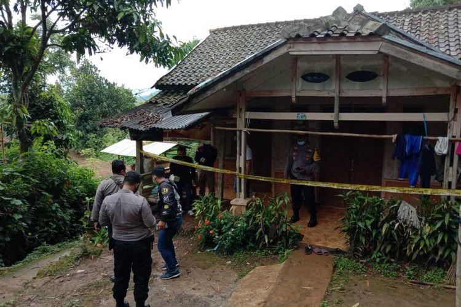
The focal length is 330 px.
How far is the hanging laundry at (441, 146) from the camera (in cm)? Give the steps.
Endpoints: (441, 136), (441, 155)
Real size ≈ 28.3 cm
Size in the image = 155 - 136 = 19 px
Depth = focal length · real size / size in the image = 330 · 28.3 / 19 = 491.5 cm
